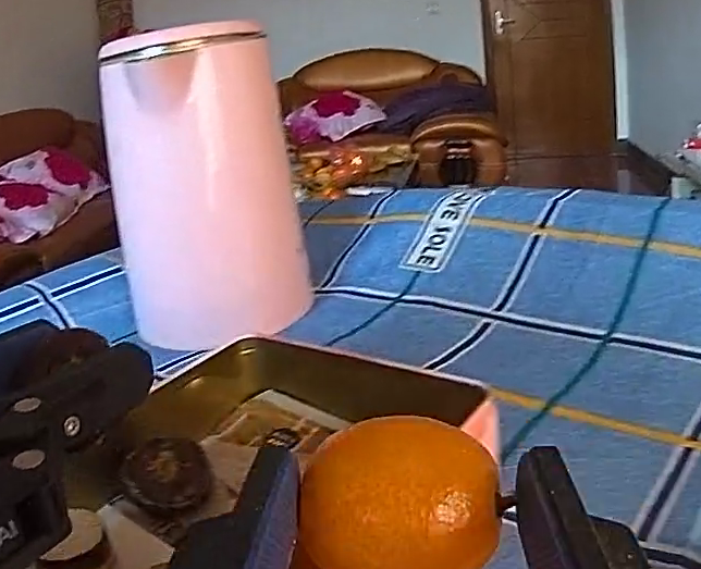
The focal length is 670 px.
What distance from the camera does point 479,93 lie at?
3593 mm

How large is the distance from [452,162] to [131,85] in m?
2.980

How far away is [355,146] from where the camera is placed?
3200 mm

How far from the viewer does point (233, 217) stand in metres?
0.436

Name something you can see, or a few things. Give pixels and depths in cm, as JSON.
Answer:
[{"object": "orange", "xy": [402, 506], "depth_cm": 10.9}]

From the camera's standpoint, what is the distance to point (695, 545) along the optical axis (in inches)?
8.58

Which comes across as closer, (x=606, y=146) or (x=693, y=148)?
(x=693, y=148)

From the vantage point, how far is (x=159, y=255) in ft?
1.445

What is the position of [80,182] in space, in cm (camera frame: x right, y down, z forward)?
(-123.7, -46.4, 285.5)

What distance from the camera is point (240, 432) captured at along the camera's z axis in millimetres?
341

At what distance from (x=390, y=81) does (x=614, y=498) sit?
3.753 metres

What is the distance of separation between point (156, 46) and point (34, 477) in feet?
1.100

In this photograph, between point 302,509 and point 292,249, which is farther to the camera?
point 292,249

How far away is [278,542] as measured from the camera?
0.097 meters

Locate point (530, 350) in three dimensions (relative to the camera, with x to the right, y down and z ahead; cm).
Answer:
(10.6, 3.9, 38.4)

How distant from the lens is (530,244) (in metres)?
0.454

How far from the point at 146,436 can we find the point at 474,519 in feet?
0.758

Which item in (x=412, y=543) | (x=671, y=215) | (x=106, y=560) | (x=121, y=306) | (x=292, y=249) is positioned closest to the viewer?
(x=412, y=543)
